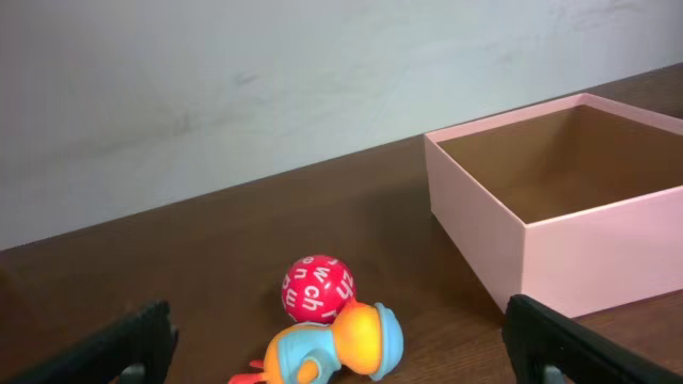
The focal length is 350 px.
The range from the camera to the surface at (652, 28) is 0.648m.
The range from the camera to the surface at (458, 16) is 0.575m.
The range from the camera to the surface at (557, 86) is 0.666m.
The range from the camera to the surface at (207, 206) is 0.588m.
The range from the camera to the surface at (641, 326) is 0.249m.
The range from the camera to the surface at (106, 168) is 0.583m.
